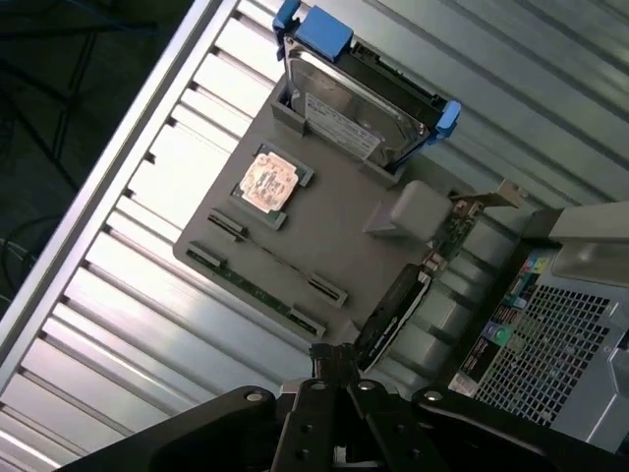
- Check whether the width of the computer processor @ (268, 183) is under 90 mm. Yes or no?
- yes
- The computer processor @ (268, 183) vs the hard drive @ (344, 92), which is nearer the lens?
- I'd say the hard drive.
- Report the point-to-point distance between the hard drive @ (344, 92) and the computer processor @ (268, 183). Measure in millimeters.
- Estimated: 137 mm.
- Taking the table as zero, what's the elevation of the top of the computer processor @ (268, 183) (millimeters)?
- Its top is 24 mm up.
